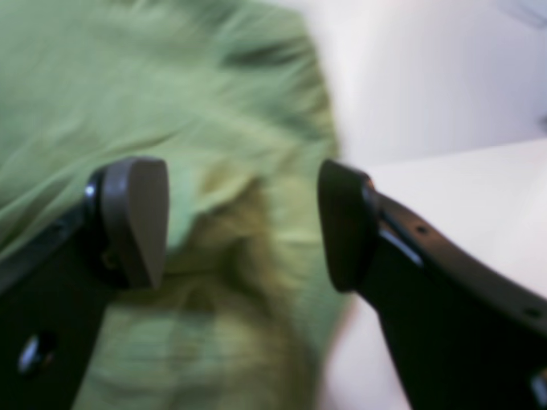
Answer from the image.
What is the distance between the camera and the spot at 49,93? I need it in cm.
20.1 centimetres.
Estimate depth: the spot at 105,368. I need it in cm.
Close to 16.1 centimetres.
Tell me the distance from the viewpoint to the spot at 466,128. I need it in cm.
25.2 centimetres or so.
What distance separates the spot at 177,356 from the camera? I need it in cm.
16.9 centimetres.
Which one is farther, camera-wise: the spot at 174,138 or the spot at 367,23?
The spot at 367,23 sits farther back.
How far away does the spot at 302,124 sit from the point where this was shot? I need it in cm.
The camera is 22.0 centimetres from the spot at 302,124.
